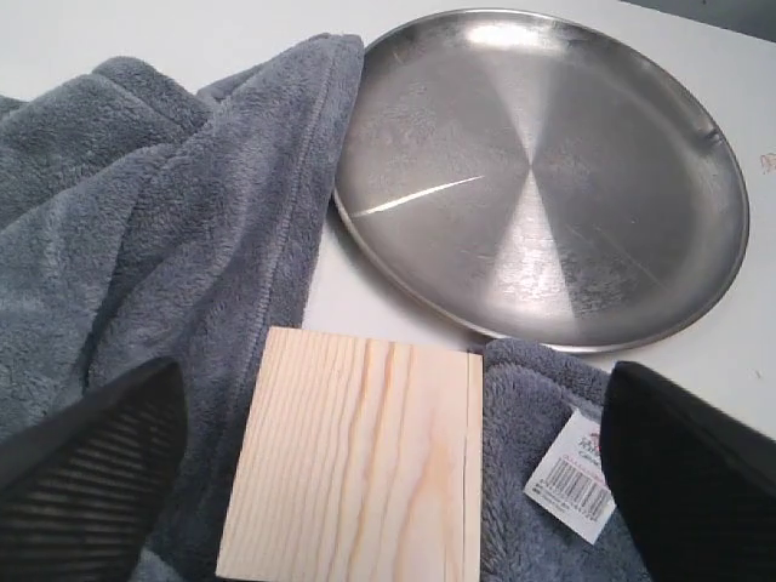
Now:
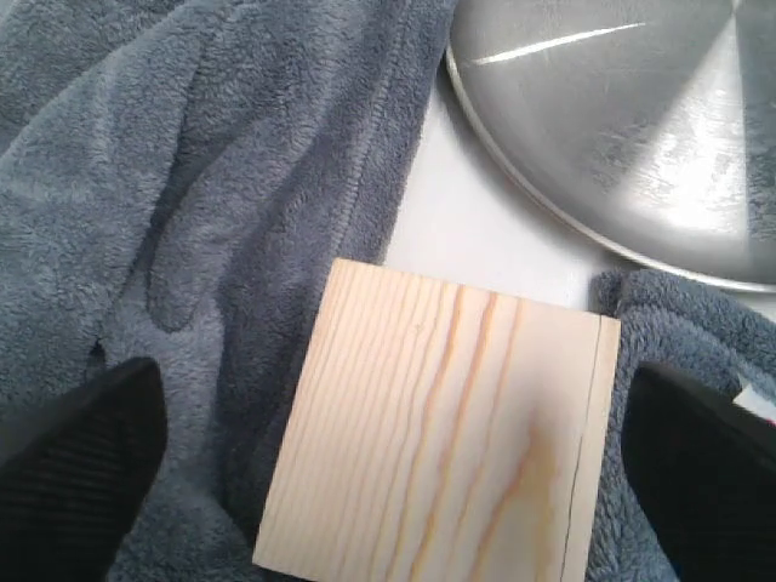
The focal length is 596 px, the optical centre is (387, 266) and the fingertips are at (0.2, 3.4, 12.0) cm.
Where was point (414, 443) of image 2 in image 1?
[343, 457]
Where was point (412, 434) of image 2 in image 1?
[341, 451]
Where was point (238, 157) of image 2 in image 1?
[169, 271]
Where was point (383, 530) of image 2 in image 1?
[325, 530]
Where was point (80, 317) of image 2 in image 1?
[30, 407]
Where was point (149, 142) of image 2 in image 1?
[95, 260]
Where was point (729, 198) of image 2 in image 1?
[547, 290]
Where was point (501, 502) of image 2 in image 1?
[413, 496]
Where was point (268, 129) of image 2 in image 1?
[195, 249]
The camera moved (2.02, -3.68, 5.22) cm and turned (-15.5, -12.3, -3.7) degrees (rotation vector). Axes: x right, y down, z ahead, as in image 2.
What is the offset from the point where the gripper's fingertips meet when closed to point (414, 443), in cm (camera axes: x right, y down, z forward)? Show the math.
In image 1: (343, 457)
Lens distortion: small
Corrected for the turn = (343, 457) rotated by (15.5, 12.3, 3.7) degrees = (465, 291)
Shift in y = 291 - 443 = -152 px
Pixels from centre = 291 - 266 = 25 px
Depth = (focal length * move down - pixels from centre * move ahead) / shift = (596 * (-3.68) - 25 * 5.22) / (-152) = (-2193.28 - 130.5) / (-152) = -2323.78 / (-152) = 15.3 cm
Right of the camera = (x - centre x) * depth / focal length = (414 - 387) * 15.3 / 596 = 0.7 cm
Down from the camera = (y - centre y) * depth / focal length = (443 - 266) * 15.3 / 596 = 4.5 cm
Offset = (right, down, depth) - fingertips = (0.7, 4.5, 15.3) - (0.2, 3.4, 12.0) = (0.5, 1.1, 3.3) cm
Between the fingers? no
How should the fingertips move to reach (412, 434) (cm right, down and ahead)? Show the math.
In image 1: (341, 451)
Lens distortion: small
Corrected for the turn = (341, 451) rotated by (15.5, 12.3, 3.7) degrees = (463, 285)
Shift in y = 285 - 434 = -149 px
Pixels from centre = 285 - 266 = 19 px
Depth = (focal length * move down - pixels from centre * move ahead) / shift = (596 * (-3.68) - 19 * 5.22) / (-149) = (-2193.28 - 99.18) / (-149) = -2292.46 / (-149) = 15.4 cm
Right of the camera = (x - centre x) * depth / focal length = (412 - 387) * 15.4 / 596 = 0.6 cm
Down from the camera = (y - centre y) * depth / focal length = (434 - 266) * 15.4 / 596 = 4.3 cm
Offset = (right, down, depth) - fingertips = (0.6, 4.3, 15.4) - (0.2, 3.4, 12.0) = (0.4, 0.9, 3.4) cm
Between the fingers? no
